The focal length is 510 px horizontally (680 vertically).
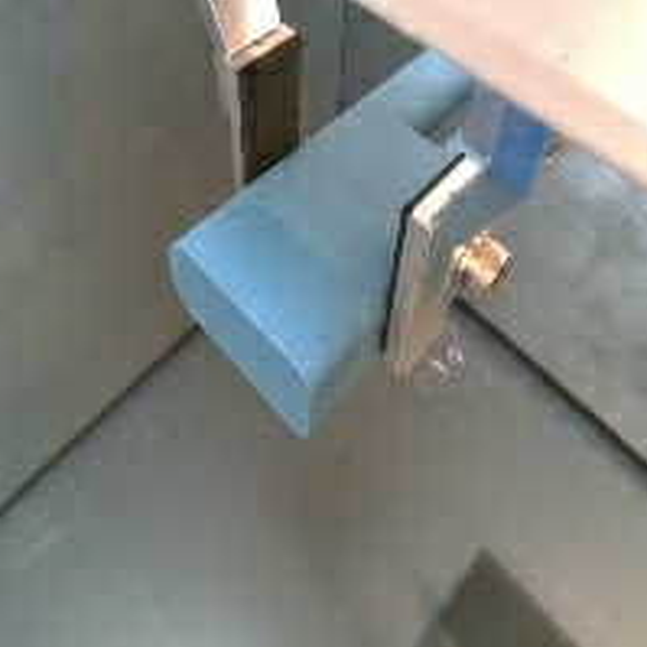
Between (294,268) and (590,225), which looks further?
(590,225)

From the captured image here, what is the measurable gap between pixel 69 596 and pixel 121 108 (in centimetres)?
21.5

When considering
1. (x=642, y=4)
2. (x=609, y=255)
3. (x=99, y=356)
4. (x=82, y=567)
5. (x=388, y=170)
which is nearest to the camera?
(x=642, y=4)

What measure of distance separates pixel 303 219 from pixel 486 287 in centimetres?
5.7

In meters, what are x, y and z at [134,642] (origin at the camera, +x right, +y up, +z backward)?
(-0.100, -0.126, -0.256)

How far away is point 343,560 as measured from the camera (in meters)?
0.285

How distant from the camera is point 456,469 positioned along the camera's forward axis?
31.6cm

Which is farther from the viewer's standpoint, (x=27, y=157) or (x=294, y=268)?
(x=27, y=157)

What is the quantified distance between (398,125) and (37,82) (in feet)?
0.721

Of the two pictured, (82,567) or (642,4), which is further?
(82,567)

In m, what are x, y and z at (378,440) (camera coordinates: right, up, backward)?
(0.035, -0.056, -0.321)

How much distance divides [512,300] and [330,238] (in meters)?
0.244

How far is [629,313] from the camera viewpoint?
0.324m

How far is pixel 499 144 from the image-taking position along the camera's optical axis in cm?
10.8

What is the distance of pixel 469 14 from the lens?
0.073 metres

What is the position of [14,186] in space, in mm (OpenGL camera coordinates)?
(-171, 57, -276)

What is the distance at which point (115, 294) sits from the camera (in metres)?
0.310

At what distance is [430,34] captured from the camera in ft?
0.259

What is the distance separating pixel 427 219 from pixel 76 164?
10.01 inches

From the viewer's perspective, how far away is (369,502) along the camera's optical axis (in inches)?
11.90

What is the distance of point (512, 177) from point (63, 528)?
0.913 ft

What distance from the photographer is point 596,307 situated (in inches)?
13.03

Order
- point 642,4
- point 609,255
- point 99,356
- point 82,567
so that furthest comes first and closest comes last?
1. point 609,255
2. point 99,356
3. point 82,567
4. point 642,4
